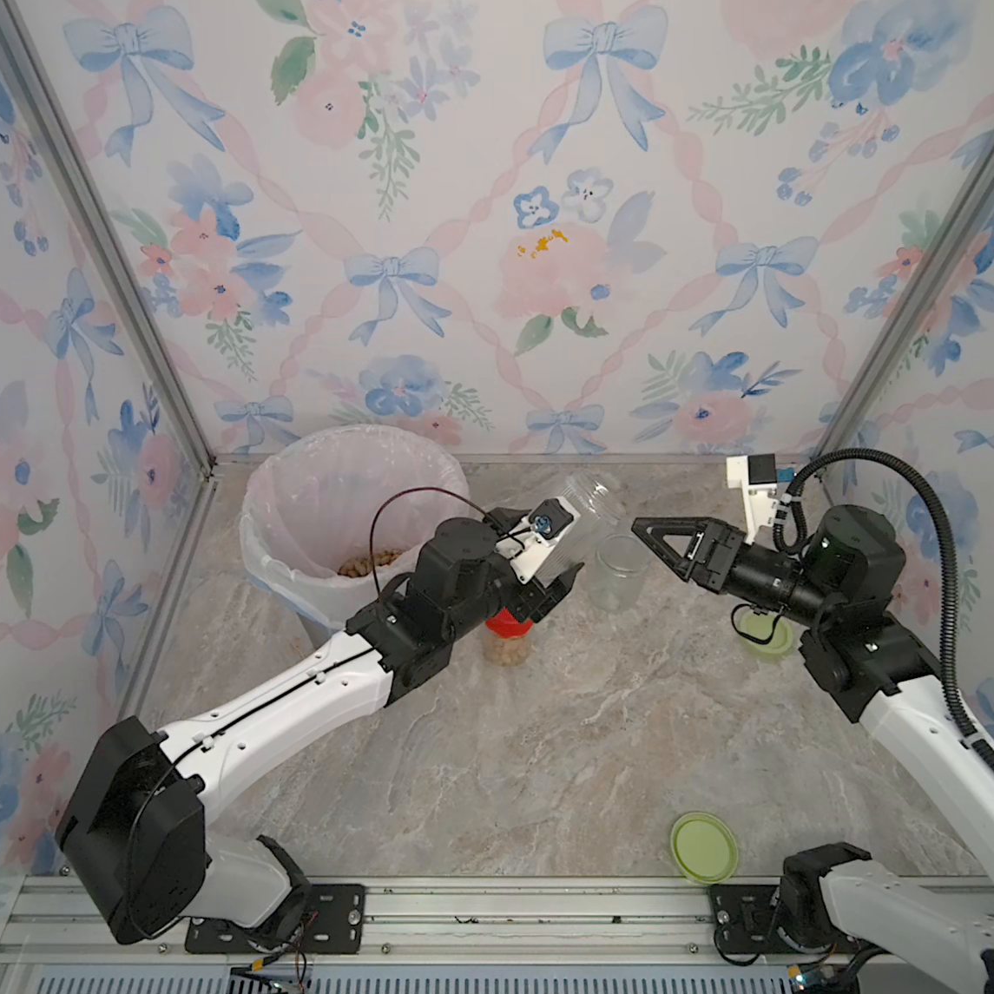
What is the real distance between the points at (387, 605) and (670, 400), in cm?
76.7
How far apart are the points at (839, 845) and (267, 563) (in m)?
0.693
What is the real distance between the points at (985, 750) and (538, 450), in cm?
88.4
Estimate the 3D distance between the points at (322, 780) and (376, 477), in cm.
42.1
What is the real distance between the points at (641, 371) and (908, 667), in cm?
70.5
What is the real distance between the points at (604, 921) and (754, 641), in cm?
39.2
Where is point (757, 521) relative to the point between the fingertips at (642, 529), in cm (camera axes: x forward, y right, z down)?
-5.0, 10.1, -0.8
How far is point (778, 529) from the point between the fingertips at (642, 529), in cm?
13.2
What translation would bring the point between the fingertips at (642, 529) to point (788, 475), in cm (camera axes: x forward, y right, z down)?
-5.7, 12.9, -5.3
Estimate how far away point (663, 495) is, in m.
1.189
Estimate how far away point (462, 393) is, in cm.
116.0
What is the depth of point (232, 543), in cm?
110.8
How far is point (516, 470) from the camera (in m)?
1.227
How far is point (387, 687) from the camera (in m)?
0.554
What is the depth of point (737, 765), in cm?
87.7
